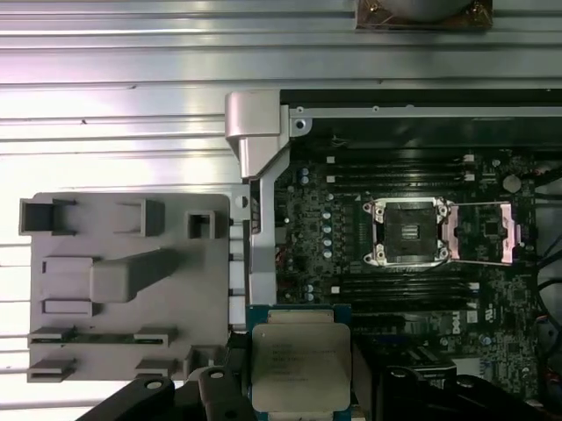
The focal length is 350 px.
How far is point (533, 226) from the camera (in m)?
0.383
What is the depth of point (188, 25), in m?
0.396
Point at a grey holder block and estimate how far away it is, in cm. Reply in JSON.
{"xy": [39, 218], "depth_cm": 36.3}
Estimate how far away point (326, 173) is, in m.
0.372
